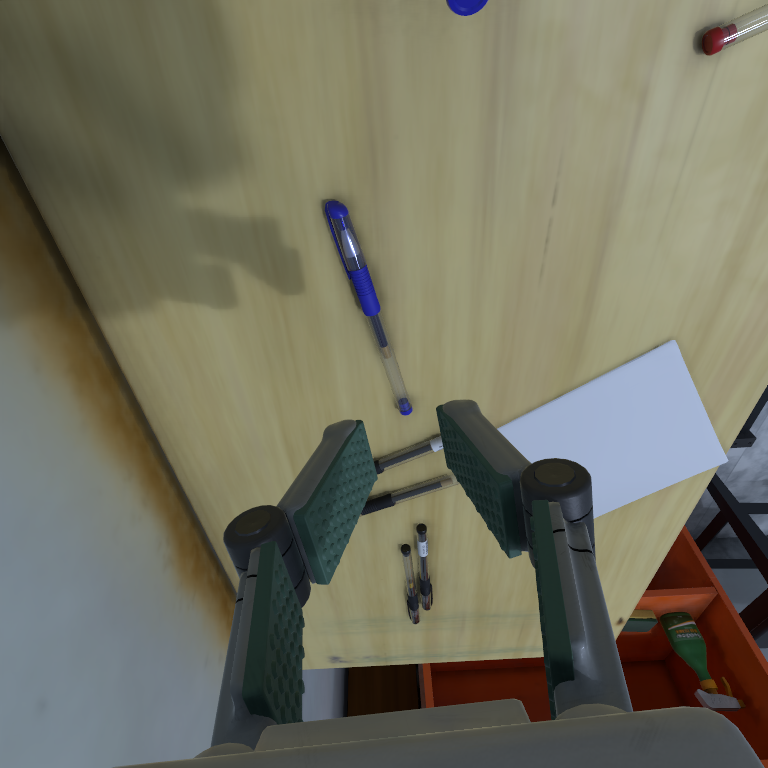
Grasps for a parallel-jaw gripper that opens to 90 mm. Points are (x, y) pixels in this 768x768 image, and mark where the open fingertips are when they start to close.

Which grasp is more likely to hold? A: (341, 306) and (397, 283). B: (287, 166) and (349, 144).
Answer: A

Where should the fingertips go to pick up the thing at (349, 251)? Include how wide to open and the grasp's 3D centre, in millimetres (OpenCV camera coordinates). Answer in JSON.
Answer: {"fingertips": [[334, 293], [392, 275]], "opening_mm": 36, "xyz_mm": [-12, -57, 272]}

